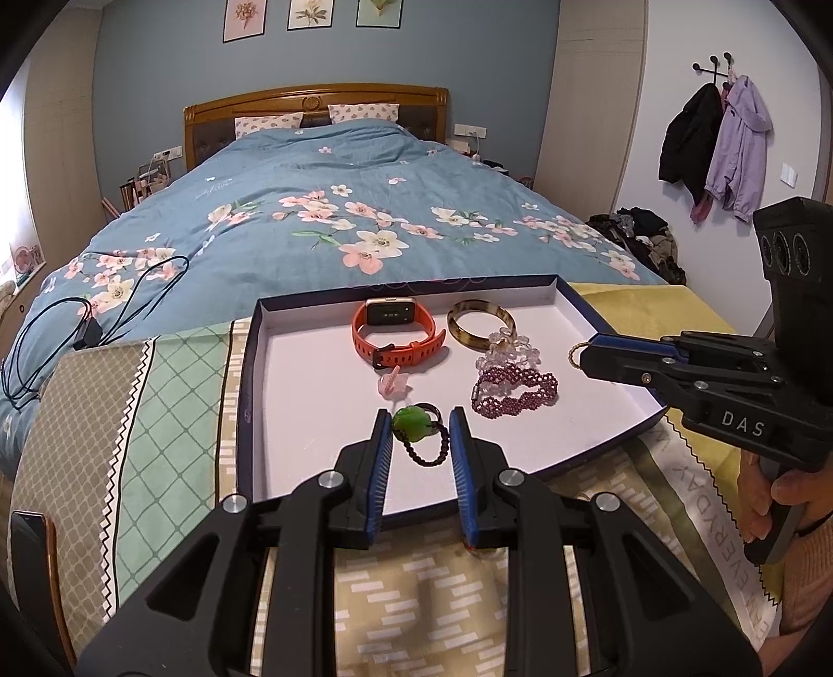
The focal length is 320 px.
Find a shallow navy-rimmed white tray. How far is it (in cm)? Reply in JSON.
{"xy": [311, 398], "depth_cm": 20.8}
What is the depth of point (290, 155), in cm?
115.5
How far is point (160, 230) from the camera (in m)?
0.673
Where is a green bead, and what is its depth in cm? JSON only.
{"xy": [412, 422], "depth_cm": 12.0}
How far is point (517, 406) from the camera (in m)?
0.217
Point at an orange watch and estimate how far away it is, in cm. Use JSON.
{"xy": [377, 311], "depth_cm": 26.2}
